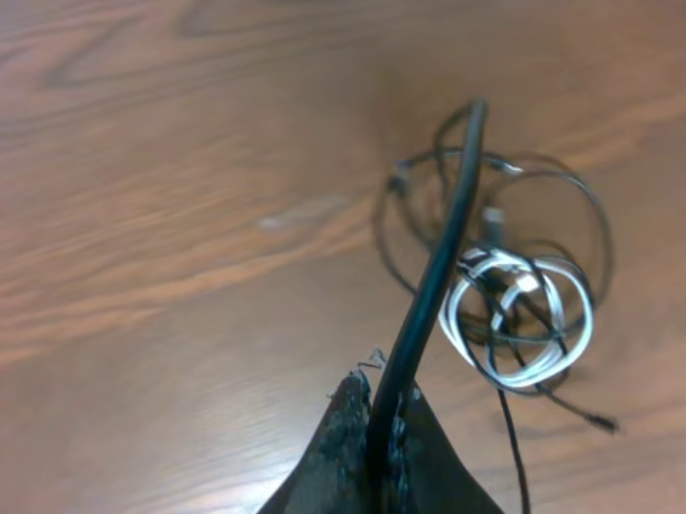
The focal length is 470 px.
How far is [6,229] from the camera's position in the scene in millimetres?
439

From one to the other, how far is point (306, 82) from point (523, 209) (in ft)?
0.789

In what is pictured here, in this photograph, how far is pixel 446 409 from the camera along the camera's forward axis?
400 millimetres

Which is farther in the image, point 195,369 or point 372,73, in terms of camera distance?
point 372,73

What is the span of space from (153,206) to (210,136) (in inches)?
3.30

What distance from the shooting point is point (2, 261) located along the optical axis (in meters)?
0.435

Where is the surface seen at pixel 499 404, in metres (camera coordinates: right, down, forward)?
(0.138, 0.130, 0.399)

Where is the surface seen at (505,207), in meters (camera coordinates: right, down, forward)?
(0.152, -0.046, 0.424)

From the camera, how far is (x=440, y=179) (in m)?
0.431

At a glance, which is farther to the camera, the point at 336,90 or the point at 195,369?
the point at 336,90

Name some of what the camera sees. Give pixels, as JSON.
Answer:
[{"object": "black cable", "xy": [383, 229]}]

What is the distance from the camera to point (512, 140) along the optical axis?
0.433 m

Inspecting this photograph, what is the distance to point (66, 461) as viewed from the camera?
0.407 meters

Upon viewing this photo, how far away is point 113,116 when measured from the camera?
1.483ft

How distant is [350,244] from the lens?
425 mm

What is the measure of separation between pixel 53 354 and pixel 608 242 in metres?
0.510

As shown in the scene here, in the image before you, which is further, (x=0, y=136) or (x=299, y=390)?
(x=0, y=136)

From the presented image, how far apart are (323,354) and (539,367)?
0.629ft
